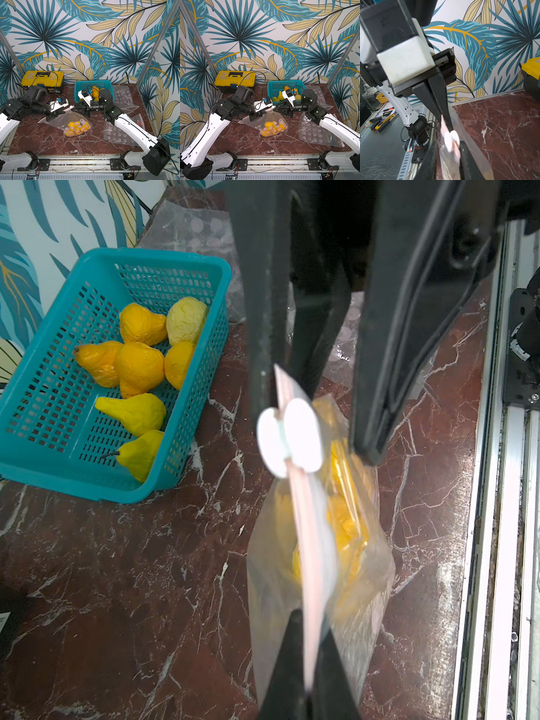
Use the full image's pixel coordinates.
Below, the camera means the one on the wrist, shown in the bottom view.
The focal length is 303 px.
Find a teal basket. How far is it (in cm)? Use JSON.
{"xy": [155, 257], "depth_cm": 47.1}
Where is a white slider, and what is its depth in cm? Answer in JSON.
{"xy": [290, 442], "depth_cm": 7.5}
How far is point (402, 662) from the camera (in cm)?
35.8
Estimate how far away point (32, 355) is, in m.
0.429
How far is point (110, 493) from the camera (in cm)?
35.1
